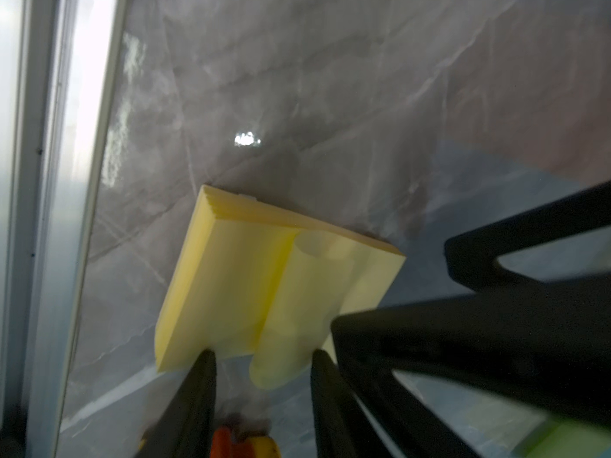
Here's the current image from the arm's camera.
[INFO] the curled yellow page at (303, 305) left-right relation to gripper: right
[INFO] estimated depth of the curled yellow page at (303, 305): 9.3 centimetres
